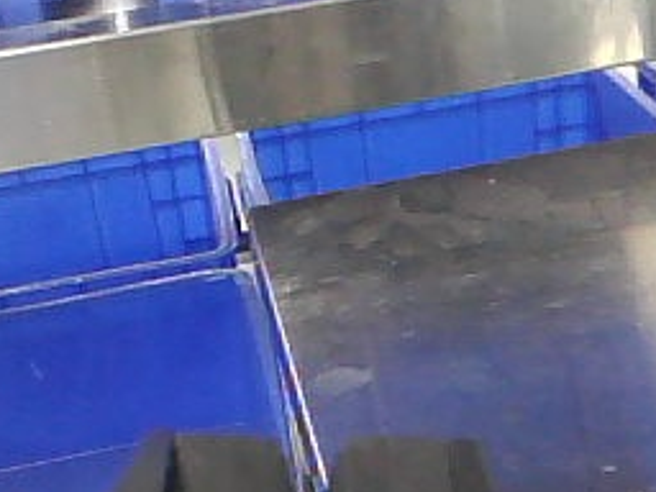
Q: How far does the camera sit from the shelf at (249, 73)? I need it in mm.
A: About 601 millimetres.
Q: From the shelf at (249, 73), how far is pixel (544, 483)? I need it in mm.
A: 261 millimetres
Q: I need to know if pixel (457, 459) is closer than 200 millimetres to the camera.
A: Yep.
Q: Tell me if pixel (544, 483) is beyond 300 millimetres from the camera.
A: Yep.
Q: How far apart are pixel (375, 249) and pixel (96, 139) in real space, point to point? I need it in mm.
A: Best guess: 145 millimetres.
